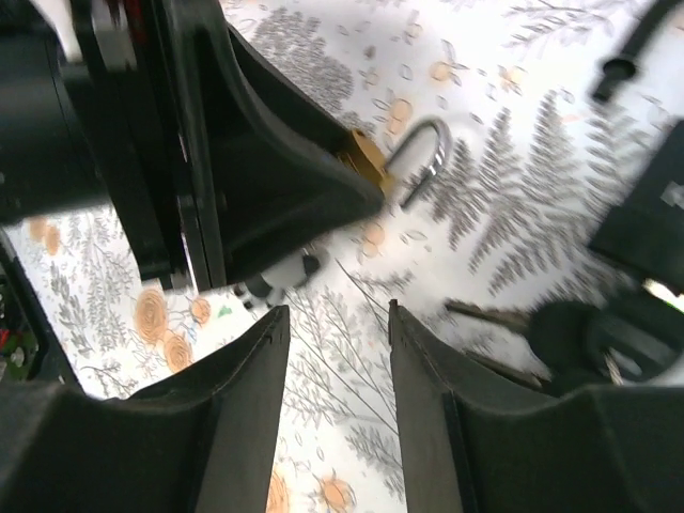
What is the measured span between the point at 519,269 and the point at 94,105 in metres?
0.15

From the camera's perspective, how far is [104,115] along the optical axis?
0.10 m

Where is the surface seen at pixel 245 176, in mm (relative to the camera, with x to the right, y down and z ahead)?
(-31, -27, 132)

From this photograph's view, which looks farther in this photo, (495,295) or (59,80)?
(495,295)

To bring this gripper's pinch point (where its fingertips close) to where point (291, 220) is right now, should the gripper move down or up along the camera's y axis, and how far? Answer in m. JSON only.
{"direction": "up", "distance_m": 0.035}

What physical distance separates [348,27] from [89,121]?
0.16 meters

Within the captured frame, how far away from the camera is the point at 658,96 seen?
144 millimetres

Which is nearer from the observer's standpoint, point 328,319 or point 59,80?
point 59,80

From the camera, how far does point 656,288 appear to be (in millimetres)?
130

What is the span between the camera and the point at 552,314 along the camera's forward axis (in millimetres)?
156

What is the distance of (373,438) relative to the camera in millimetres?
202

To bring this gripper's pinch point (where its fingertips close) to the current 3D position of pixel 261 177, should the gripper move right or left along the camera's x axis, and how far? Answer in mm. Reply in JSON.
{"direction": "left", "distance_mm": 25}

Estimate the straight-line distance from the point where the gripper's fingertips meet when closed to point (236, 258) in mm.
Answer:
43

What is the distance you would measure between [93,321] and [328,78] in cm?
28.1

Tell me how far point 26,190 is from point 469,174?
6.18 inches

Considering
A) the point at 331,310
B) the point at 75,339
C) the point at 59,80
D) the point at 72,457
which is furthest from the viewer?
the point at 75,339

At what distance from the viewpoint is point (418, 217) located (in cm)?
19.3

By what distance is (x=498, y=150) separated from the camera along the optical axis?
0.17 metres

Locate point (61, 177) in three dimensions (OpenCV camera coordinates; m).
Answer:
(-0.078, -0.023, 0.115)

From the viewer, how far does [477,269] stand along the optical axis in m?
0.18

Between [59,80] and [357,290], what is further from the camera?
[357,290]

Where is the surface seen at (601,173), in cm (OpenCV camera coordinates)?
(9.5, -3.2, 15.3)

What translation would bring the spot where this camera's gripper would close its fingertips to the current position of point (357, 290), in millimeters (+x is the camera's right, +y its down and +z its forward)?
(9, -5, 60)

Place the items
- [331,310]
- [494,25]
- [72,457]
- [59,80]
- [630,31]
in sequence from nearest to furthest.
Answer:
[72,457], [59,80], [630,31], [494,25], [331,310]

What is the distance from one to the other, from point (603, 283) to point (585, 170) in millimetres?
43

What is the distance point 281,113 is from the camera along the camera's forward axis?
0.18 meters

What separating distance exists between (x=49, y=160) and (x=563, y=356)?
6.87 inches
